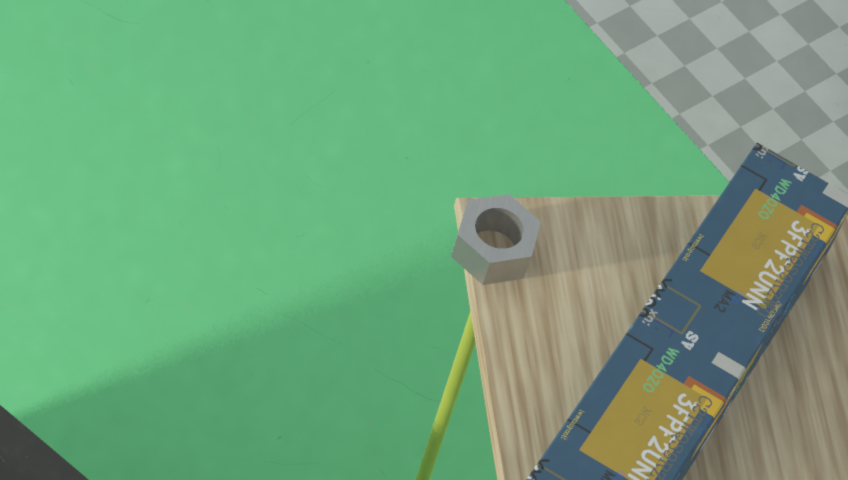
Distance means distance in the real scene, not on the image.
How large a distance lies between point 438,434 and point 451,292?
20.1cm

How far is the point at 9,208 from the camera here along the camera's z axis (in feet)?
4.917

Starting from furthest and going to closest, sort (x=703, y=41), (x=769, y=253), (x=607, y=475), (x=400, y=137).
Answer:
1. (x=703, y=41)
2. (x=400, y=137)
3. (x=769, y=253)
4. (x=607, y=475)

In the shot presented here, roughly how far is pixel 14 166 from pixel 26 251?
0.055m

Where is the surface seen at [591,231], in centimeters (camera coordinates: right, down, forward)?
(7.2, -0.4, 120.4)

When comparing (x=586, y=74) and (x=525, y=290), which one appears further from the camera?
(x=586, y=74)

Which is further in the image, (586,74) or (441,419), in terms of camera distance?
(586,74)

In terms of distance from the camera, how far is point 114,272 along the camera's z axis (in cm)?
148.7

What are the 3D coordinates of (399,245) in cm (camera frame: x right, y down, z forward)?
(-1.3, 0.3, 152.7)

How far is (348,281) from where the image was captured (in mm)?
1508

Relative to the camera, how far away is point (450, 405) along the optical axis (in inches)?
51.27

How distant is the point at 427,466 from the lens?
134.9 cm

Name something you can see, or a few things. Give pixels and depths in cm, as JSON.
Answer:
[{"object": "nut", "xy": [500, 221], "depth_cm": 118.9}]

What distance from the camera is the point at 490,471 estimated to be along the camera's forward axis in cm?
145.6

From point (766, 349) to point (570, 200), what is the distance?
4.17 inches

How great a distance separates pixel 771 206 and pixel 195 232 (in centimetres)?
42.9

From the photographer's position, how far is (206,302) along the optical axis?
58.50 inches

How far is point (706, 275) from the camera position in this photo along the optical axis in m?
1.149
